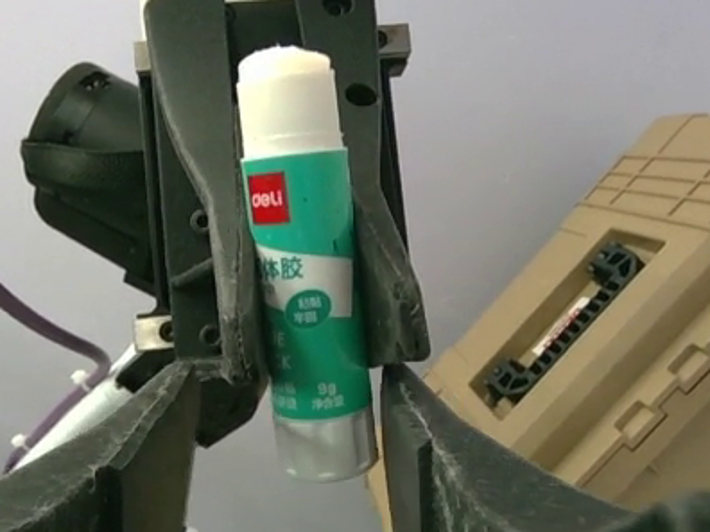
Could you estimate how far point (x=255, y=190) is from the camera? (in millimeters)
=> 121 millimeters or so.
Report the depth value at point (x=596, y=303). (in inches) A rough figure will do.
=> Somewhere near 20 inches.
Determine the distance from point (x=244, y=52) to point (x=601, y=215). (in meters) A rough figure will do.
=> Looks like 0.47 meters.
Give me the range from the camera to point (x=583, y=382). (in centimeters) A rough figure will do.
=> About 46 centimeters from the camera.
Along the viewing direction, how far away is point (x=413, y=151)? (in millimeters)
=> 732 millimeters or so.
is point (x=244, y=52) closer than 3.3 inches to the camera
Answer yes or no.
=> no
